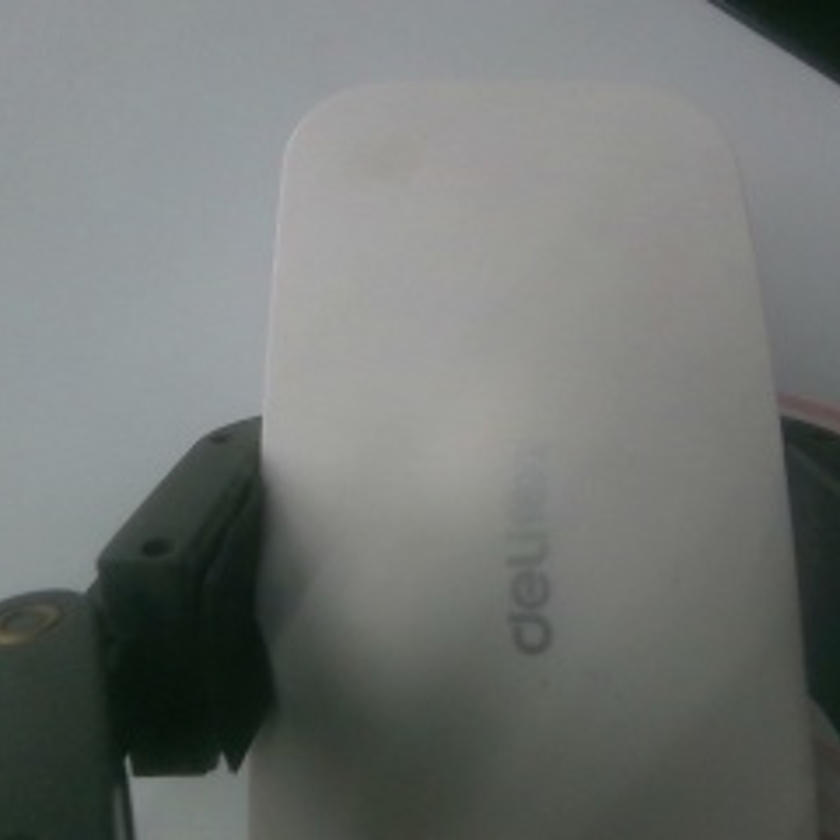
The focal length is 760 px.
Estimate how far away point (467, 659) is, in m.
0.08
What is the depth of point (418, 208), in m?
0.09
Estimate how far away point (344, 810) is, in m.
0.08
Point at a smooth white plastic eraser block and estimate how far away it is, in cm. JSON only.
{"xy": [530, 572], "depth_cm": 8.3}
